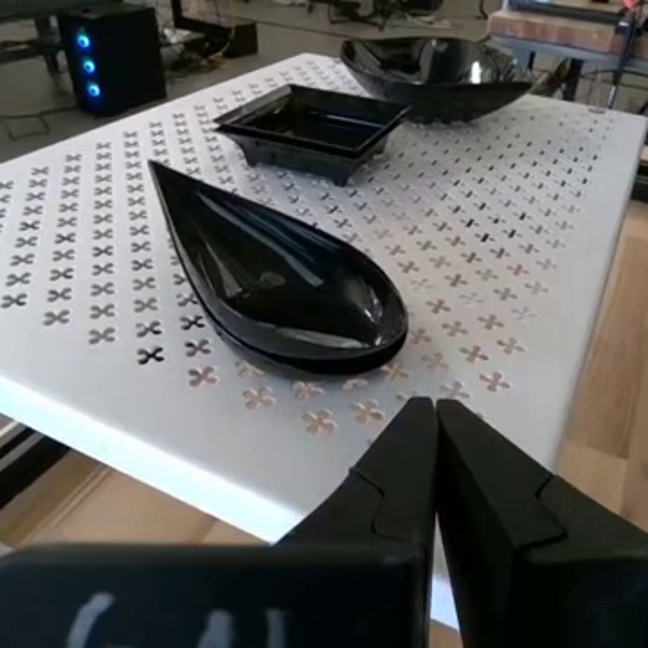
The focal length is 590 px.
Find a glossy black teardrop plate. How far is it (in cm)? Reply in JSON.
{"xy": [299, 297], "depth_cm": 15.8}
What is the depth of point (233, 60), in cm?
366.2
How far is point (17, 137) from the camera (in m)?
2.691
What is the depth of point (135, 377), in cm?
14.2
